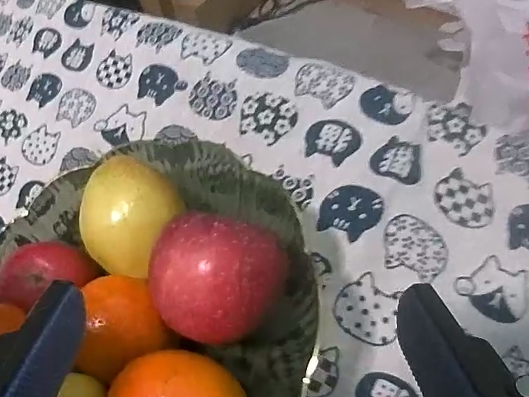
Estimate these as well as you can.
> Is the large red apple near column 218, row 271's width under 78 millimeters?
yes
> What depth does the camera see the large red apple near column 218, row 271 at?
Roughly 199 millimeters.
